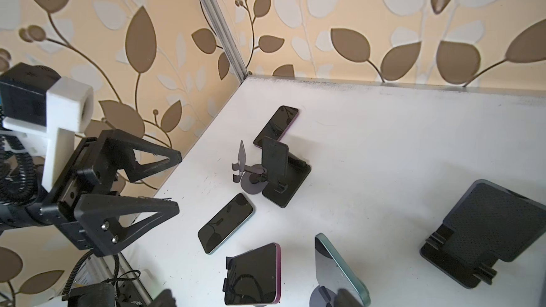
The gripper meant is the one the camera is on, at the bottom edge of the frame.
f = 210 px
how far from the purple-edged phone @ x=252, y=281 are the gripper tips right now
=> 22.4 cm
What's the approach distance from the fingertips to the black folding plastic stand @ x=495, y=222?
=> 13.6 cm
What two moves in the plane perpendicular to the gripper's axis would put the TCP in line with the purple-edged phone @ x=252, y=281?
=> 0.1 cm to the left; 16.8 cm down
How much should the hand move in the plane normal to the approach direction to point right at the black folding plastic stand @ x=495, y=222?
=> 27.8 cm to the right; 5.9 cm down
